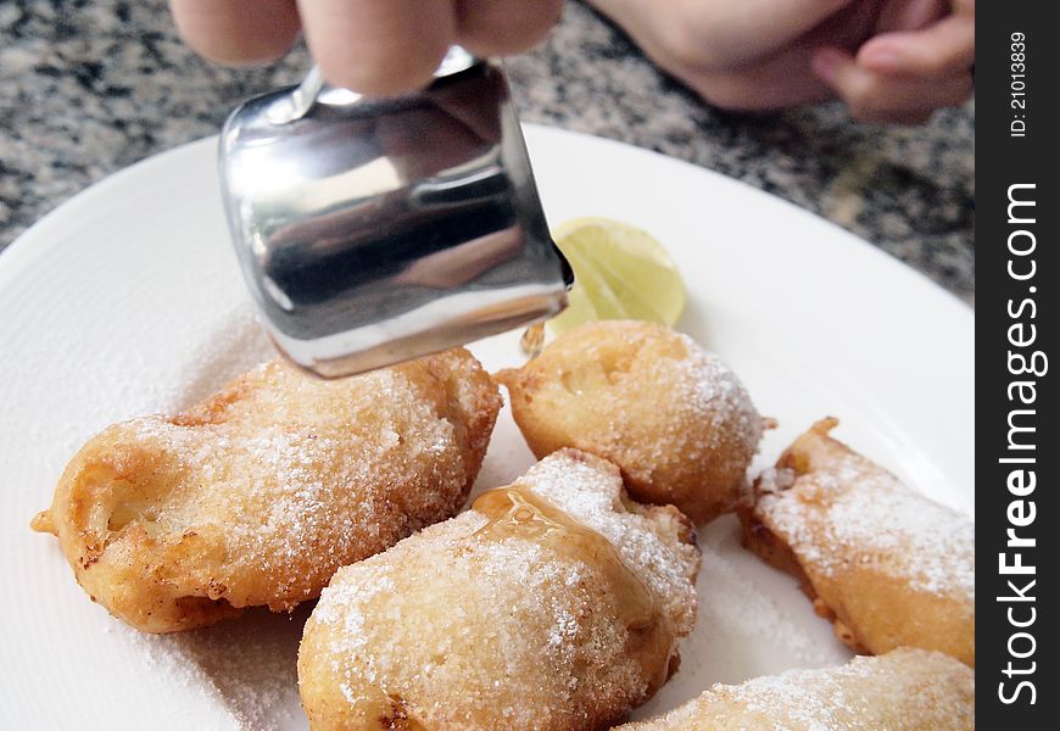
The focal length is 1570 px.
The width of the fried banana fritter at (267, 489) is 0.037 metres.
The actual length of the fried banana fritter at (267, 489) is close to 0.075 metres.
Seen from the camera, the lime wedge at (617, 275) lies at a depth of 0.330 metres.
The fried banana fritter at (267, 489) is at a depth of 0.256 metres.
